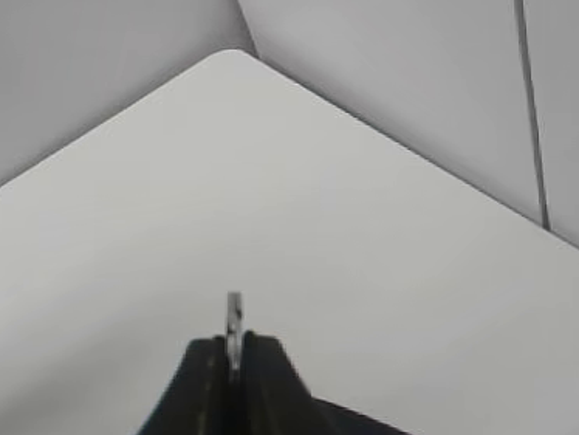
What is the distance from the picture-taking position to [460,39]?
16.92 inches

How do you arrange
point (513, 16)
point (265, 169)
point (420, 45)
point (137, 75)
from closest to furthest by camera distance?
point (513, 16) < point (420, 45) < point (265, 169) < point (137, 75)

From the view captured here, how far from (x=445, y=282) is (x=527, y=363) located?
7.2cm

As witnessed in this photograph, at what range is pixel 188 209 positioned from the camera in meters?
0.580

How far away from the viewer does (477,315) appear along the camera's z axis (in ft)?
1.390

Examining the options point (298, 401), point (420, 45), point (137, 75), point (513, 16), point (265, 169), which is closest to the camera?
point (298, 401)

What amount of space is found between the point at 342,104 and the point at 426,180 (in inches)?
5.72

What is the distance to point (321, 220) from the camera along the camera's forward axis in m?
0.521

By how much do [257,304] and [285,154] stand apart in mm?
152

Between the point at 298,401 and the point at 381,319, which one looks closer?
the point at 298,401

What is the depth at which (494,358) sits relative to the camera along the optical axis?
0.399 m

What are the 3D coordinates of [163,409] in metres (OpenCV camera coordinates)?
(-0.015, 0.023, 0.092)

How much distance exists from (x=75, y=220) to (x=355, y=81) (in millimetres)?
253

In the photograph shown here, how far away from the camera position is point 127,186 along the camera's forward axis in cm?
63.1

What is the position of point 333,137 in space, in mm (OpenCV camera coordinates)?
(34, -62, 589)

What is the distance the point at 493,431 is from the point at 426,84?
22.4cm

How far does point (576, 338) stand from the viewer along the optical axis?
1.292 ft

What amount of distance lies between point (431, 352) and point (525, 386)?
52 millimetres

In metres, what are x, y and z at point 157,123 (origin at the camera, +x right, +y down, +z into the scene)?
(-0.122, -0.087, 0.693)

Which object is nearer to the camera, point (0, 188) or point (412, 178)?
point (412, 178)

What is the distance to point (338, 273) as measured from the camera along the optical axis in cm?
47.9

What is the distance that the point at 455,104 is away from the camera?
0.475 meters

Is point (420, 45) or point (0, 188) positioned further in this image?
point (0, 188)
